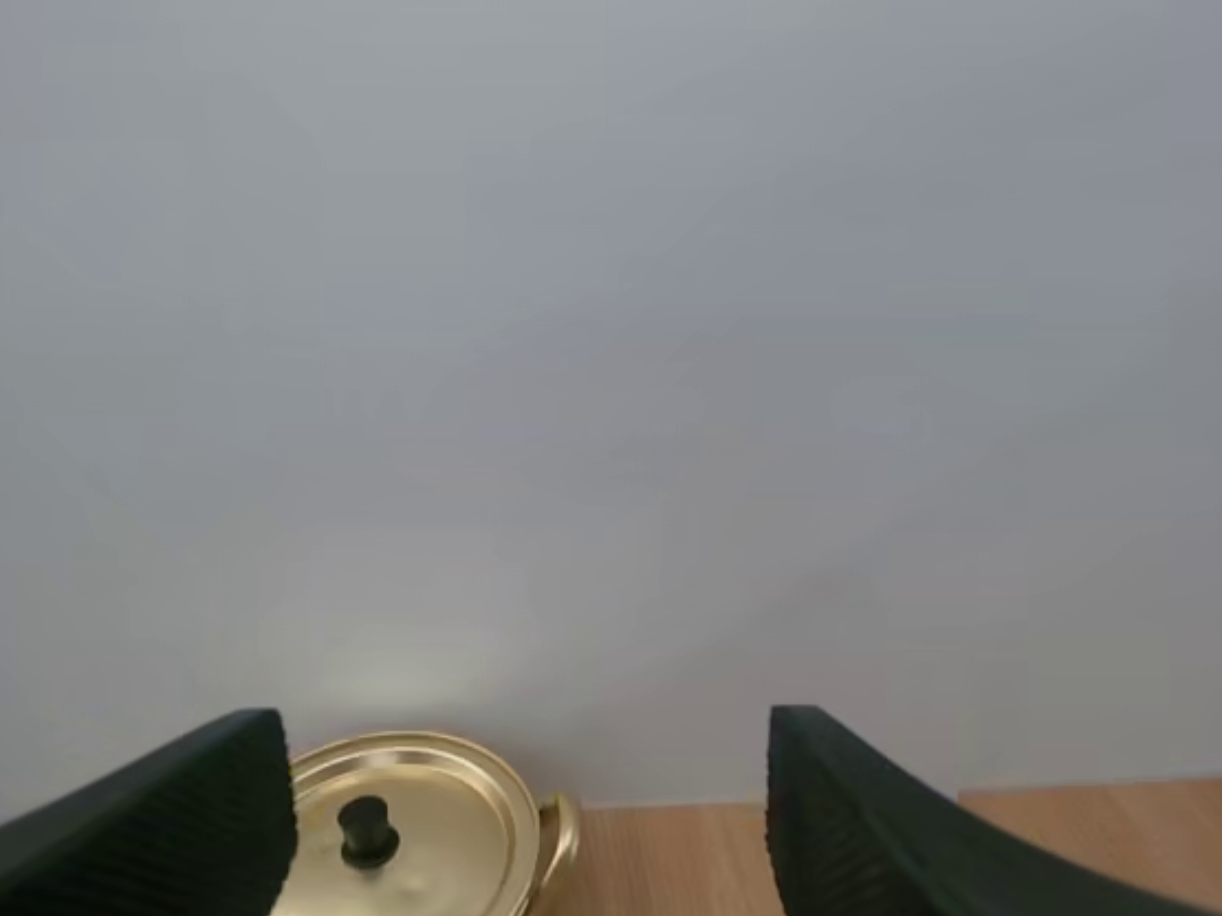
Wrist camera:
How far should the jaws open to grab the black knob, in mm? 25 mm.
